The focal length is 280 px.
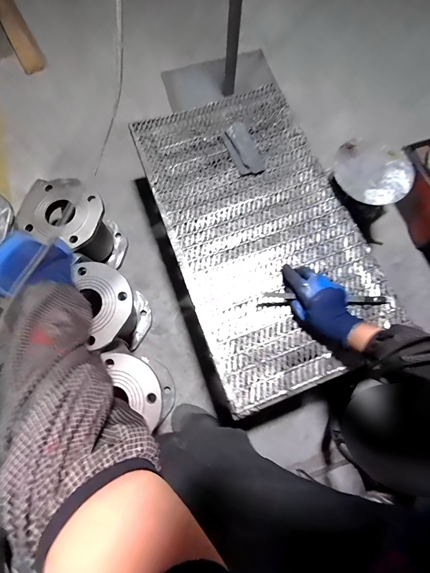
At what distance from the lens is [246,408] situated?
49.8 centimetres

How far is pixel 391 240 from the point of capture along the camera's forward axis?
0.804 meters

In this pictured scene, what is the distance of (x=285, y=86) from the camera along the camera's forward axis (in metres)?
1.391

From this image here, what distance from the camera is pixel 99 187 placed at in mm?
839

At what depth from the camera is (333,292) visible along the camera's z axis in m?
0.508

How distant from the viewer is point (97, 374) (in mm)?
242

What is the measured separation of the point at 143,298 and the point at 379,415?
642mm

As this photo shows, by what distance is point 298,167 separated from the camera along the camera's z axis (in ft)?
2.132

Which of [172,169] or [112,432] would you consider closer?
[112,432]

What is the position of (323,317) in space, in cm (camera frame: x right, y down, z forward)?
(19.2, 5.4, 48.9)

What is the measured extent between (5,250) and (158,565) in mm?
406

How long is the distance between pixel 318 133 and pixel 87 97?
1179mm

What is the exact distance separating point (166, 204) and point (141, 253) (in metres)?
0.204

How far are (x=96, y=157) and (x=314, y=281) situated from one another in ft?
2.585

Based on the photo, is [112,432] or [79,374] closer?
[112,432]

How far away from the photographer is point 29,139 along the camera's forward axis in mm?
887

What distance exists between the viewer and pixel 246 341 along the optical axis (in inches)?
21.14

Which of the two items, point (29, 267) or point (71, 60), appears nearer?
point (29, 267)

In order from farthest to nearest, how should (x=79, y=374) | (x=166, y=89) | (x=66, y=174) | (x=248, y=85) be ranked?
(x=248, y=85)
(x=166, y=89)
(x=66, y=174)
(x=79, y=374)

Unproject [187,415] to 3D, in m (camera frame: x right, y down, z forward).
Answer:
(-0.064, 0.297, 0.638)

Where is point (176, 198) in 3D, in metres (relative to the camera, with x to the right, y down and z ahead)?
(-0.086, -0.198, 0.623)

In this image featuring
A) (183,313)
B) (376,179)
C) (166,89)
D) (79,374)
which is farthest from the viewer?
(166,89)

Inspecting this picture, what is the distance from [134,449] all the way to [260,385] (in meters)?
0.352
